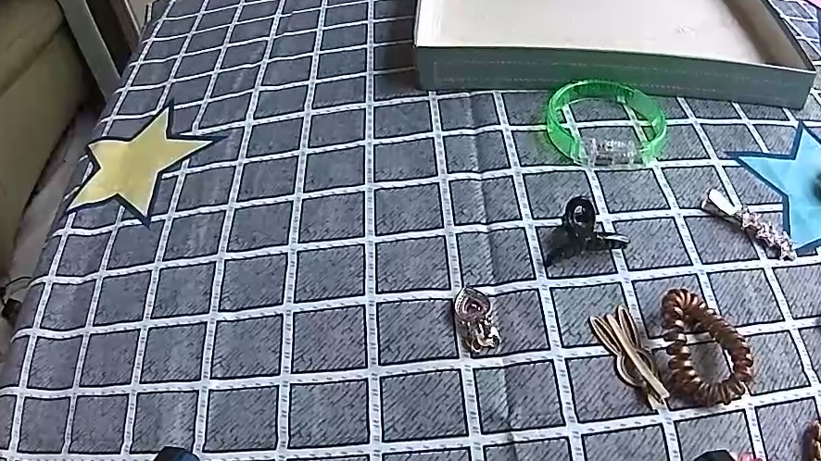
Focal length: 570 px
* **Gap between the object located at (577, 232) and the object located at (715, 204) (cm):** 6.4
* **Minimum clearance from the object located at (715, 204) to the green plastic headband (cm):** 4.0
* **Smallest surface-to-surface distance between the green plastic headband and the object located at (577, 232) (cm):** 4.8
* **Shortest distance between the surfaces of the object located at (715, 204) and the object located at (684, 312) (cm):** 6.3
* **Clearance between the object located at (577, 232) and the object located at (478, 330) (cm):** 3.8
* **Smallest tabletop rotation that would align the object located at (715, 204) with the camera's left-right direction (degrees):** 41
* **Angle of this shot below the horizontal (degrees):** 50
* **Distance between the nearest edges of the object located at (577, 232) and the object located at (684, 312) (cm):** 3.9
